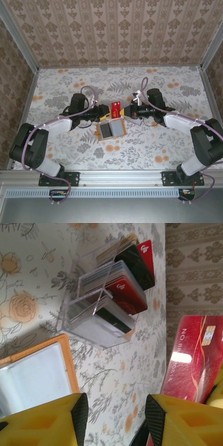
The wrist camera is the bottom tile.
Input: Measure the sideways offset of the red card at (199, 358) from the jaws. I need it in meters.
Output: From here, 0.042 meters to the right.
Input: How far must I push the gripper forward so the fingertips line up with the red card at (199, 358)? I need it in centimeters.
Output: Something like 1.4 centimeters.
